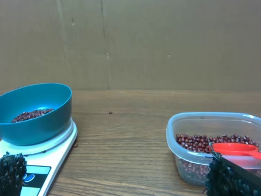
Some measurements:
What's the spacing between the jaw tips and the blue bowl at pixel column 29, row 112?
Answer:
Around 39.7 cm
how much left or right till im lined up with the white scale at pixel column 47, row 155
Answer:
Left: 13.0 cm
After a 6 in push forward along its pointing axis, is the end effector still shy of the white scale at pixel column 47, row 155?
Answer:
Yes
